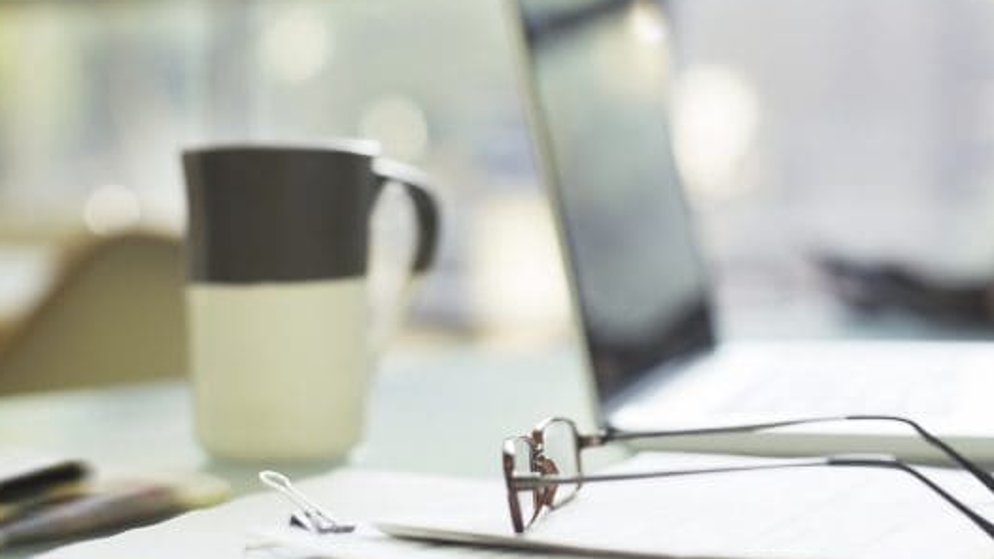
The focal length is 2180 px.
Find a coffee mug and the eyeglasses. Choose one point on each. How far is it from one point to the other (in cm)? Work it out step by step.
Coffee mug: at (286, 291), depth: about 78.1 cm
Eyeglasses: at (564, 474), depth: about 64.4 cm
Offset in the image plane: about 11.4 cm
Depth offset = 78.1 - 64.4 = 13.7 cm
Total distance = sqrt(offset in the image plane^2 + depth offset^2) = sqrt(11.4^2 + 13.7^2) = 17.8 cm
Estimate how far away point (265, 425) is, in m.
0.790
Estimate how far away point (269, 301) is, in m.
0.780
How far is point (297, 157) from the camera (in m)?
0.772
